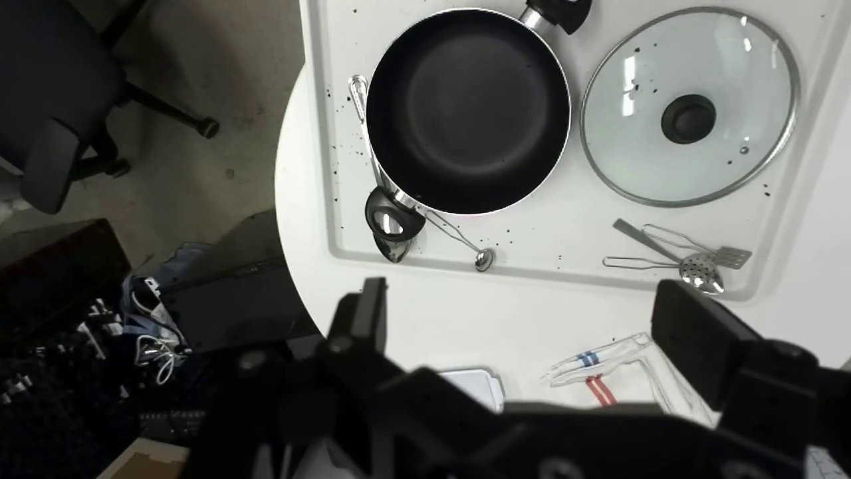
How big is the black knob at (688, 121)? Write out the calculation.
True size ≈ 5.7 cm
Edges: (688, 94), (688, 143)
Size in the image = 143 - 94 = 49 px
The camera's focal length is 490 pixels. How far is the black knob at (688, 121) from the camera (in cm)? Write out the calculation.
Distance = focal length · true size / size in the image = 490 · 5.7 / 49 = 57.0 cm
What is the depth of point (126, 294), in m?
1.403
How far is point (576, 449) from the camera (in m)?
0.087
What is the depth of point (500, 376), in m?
0.882
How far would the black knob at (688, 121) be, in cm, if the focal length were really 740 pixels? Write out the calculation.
Distance = focal length · true size / size in the image = 740 · 5.7 / 49 = 86.1 cm
